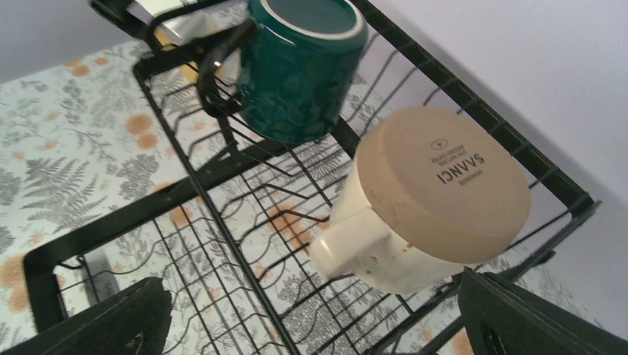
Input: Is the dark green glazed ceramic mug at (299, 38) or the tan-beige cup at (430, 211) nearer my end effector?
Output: the tan-beige cup
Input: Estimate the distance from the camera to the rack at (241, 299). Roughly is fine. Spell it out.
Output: thirty-nine centimetres
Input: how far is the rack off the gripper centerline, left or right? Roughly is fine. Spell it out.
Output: ten centimetres left
